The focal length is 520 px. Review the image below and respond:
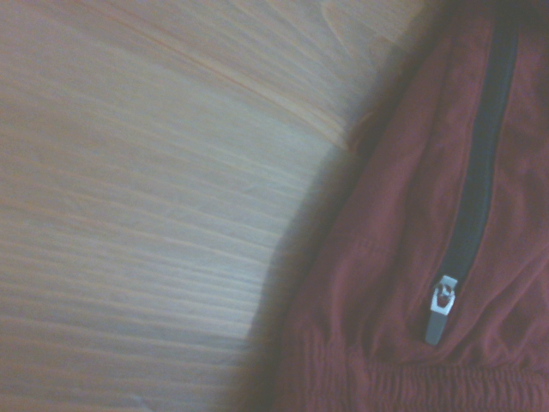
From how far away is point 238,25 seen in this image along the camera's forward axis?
0.160 metres

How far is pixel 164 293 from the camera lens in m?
0.141

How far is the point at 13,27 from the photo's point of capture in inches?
4.83

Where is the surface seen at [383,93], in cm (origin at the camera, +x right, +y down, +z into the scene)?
(4.1, -4.4, 19.4)

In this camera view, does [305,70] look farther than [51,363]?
Yes

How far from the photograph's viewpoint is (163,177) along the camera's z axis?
0.143 metres

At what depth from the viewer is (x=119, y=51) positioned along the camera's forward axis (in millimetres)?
137

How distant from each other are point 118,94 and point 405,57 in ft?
0.379

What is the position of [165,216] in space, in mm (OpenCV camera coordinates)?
(-29, 1, 143)

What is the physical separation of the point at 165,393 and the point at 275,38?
0.368 ft

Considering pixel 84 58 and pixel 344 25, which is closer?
pixel 84 58

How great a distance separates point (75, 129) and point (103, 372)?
6.1 cm

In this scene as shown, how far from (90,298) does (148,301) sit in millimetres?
15

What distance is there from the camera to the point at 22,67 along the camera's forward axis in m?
0.123

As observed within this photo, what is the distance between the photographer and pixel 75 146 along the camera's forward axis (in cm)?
13.0

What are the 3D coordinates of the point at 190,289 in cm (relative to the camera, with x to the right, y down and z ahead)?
(-2.3, 2.2, 14.6)

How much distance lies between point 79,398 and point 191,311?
35 millimetres

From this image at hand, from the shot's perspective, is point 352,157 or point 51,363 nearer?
point 51,363

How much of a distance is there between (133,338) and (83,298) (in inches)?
0.67

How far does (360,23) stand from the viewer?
189 mm

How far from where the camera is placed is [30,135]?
0.124 metres
